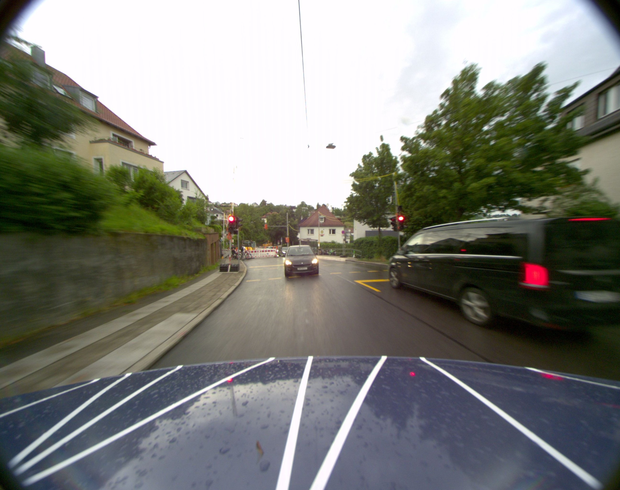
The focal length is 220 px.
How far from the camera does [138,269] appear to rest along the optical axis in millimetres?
6348

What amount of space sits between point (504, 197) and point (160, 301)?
543 inches

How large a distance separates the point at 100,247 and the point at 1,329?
222cm

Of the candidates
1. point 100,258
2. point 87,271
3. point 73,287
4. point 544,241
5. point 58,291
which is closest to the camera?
point 544,241

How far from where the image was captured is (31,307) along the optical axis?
3.66 metres

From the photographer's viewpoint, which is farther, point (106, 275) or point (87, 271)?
point (106, 275)

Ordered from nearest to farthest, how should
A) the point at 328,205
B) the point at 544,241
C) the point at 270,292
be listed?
1. the point at 544,241
2. the point at 270,292
3. the point at 328,205

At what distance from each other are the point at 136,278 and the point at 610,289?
375 inches

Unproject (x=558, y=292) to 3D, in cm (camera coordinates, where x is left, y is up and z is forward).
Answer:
(-315, -57, 277)

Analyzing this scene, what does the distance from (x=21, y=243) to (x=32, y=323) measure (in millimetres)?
1347

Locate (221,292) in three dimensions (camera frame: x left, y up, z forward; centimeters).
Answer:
(314, -156, 759)

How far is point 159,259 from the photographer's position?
7.50m

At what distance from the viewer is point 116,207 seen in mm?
4948

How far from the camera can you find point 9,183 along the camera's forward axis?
3.16 meters

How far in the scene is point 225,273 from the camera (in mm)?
11720

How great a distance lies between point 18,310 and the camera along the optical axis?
3.48 meters

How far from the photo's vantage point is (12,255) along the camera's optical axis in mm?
3459

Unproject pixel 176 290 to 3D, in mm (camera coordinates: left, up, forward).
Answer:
(4796, -1534, 7760)

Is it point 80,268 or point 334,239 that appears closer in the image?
point 80,268

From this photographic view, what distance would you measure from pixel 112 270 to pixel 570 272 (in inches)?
344

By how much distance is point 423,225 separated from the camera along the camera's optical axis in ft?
55.3

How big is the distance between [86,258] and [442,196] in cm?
1203

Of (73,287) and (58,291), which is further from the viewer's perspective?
(73,287)
